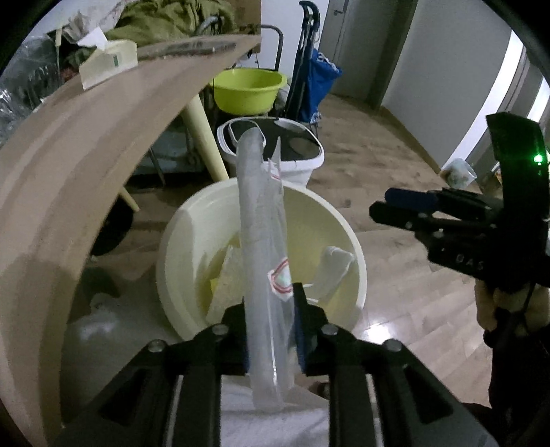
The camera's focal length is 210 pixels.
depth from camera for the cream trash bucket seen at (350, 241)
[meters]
approximately 0.243 m

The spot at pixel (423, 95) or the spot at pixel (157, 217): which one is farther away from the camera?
the spot at pixel (423, 95)

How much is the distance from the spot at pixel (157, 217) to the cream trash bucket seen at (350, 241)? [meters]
approximately 0.910 m

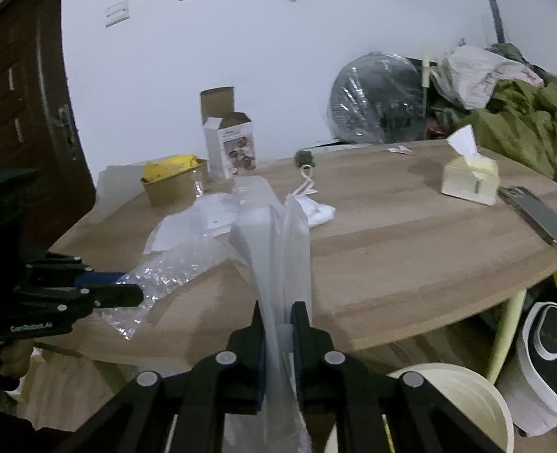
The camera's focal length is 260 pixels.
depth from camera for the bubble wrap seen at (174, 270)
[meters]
approximately 0.195 m

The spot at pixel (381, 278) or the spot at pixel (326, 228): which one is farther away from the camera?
the spot at pixel (326, 228)

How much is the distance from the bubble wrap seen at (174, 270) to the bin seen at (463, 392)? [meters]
approximately 0.364 m

